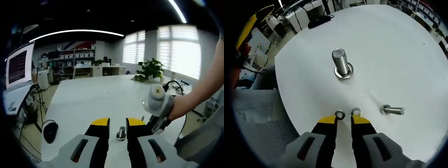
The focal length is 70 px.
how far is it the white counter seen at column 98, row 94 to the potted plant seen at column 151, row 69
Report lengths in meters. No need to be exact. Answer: 0.8
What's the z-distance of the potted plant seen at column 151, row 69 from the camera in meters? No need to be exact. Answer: 0.9
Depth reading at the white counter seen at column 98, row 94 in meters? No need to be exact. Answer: 0.6
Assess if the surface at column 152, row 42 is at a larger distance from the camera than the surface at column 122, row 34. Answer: no
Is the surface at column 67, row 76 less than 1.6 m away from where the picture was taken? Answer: no
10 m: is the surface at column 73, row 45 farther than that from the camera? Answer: no
